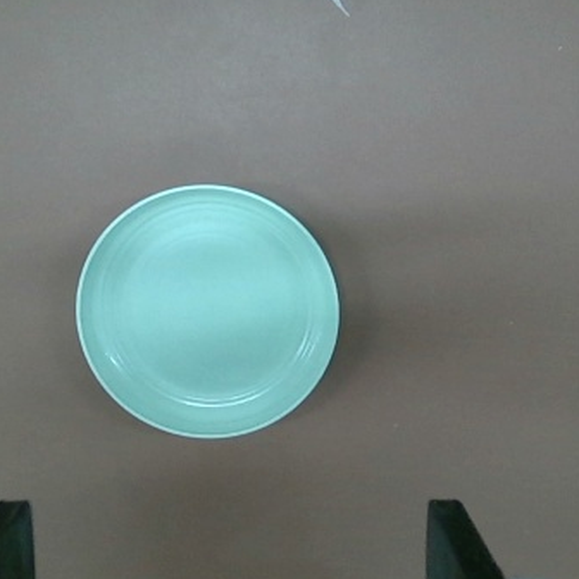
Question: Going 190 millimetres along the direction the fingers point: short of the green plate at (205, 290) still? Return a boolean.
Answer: true

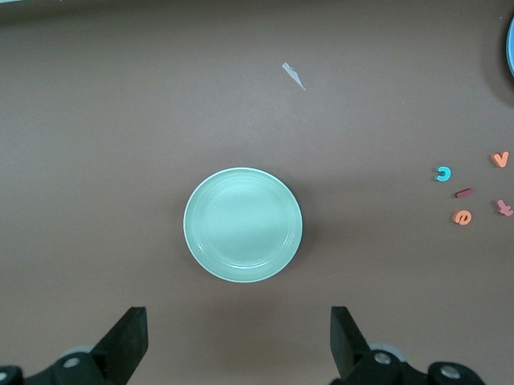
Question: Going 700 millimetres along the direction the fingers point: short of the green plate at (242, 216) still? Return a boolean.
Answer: false

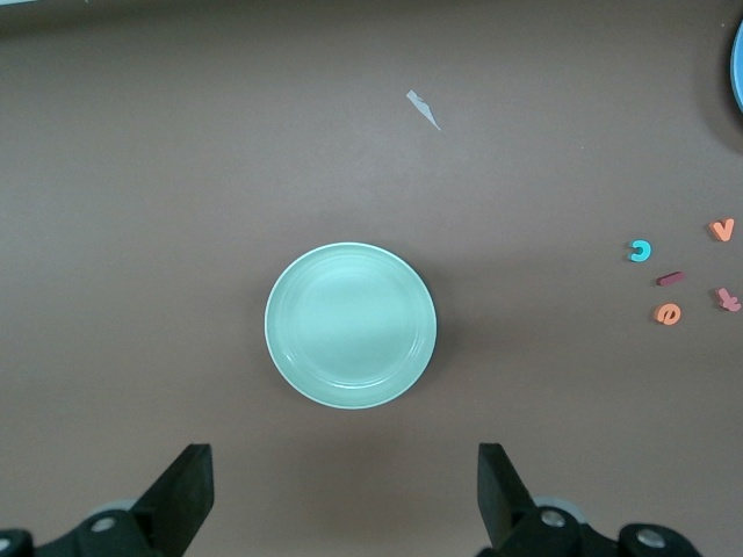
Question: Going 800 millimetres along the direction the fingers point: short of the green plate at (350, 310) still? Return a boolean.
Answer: false

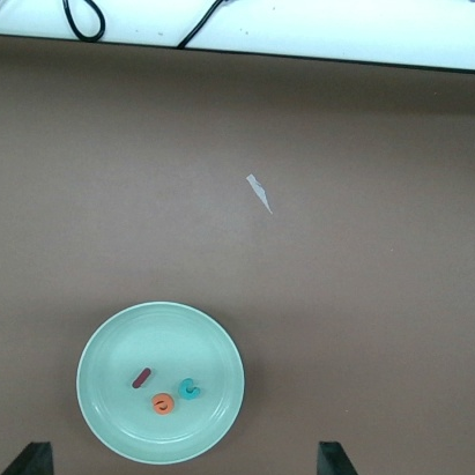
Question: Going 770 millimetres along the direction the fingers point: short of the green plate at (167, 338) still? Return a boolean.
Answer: false

